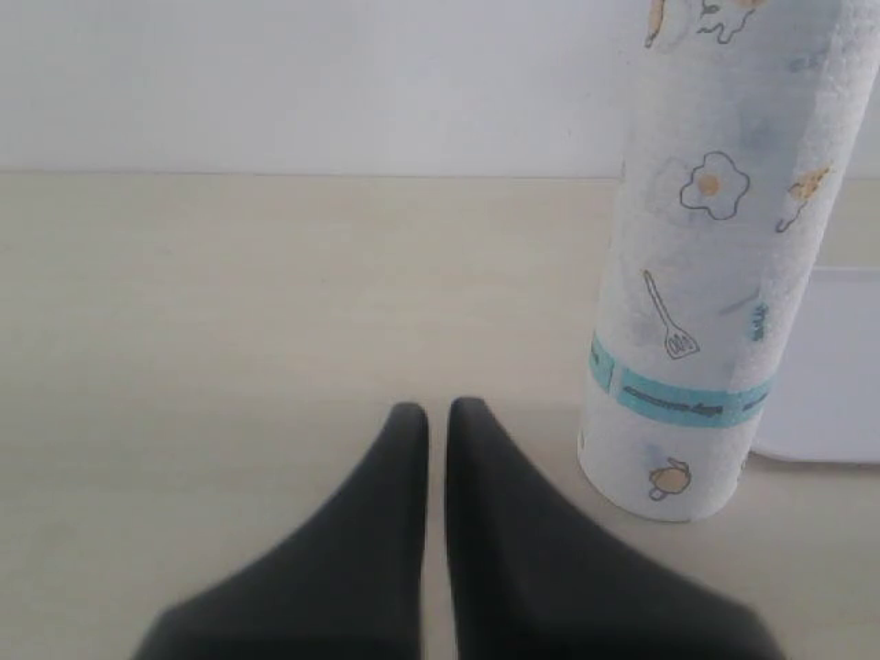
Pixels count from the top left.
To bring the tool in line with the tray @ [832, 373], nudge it right.
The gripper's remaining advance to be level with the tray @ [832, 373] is 27.7 cm.
